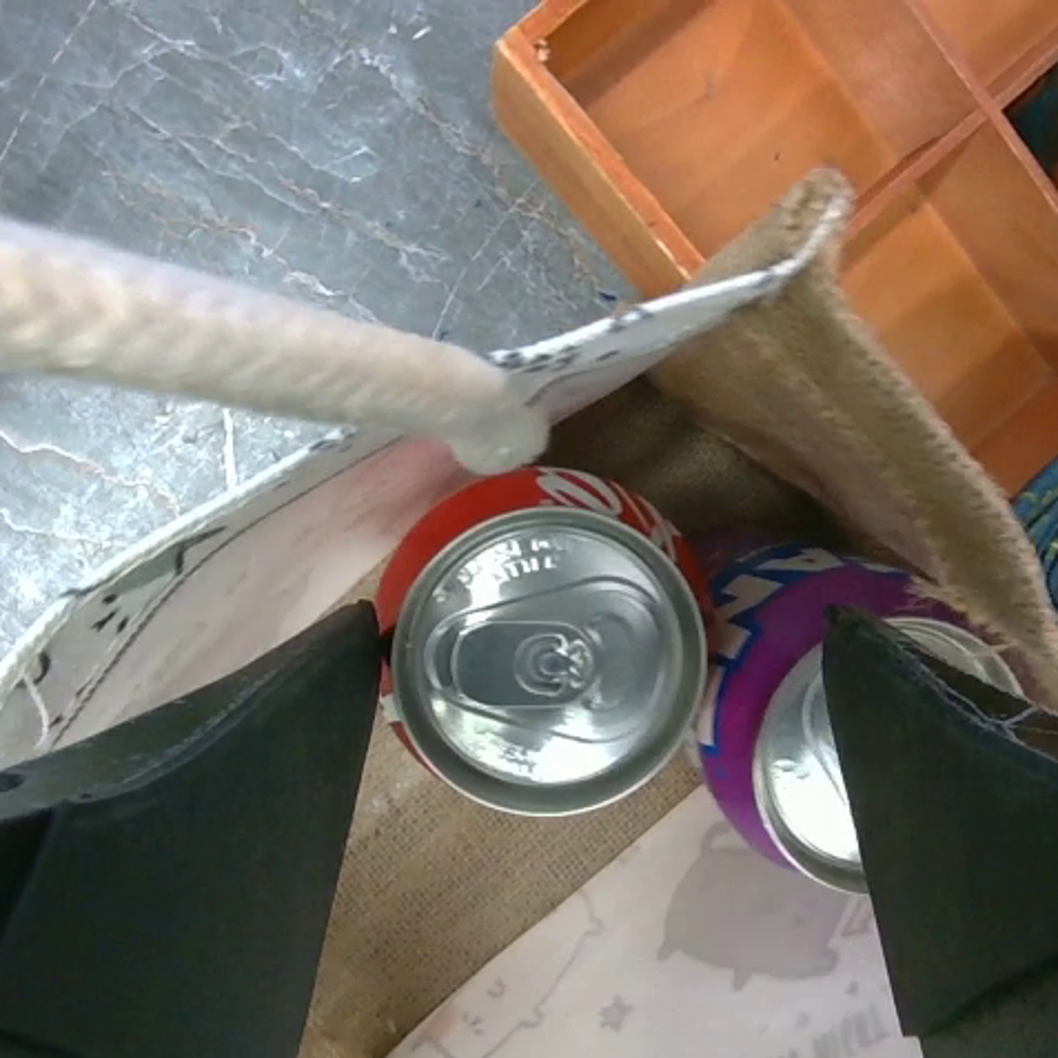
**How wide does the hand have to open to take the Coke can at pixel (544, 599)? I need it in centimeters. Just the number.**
5.3

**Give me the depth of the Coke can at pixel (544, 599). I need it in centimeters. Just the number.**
14.3

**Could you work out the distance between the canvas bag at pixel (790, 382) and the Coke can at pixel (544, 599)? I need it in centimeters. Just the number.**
5.2

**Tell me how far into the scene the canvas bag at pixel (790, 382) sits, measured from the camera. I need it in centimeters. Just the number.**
13.1

